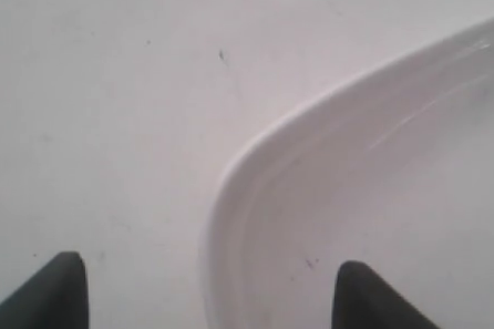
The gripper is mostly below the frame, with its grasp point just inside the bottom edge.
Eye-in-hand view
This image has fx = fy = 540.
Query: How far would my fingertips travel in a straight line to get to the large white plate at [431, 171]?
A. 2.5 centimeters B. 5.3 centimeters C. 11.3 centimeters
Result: C. 11.3 centimeters
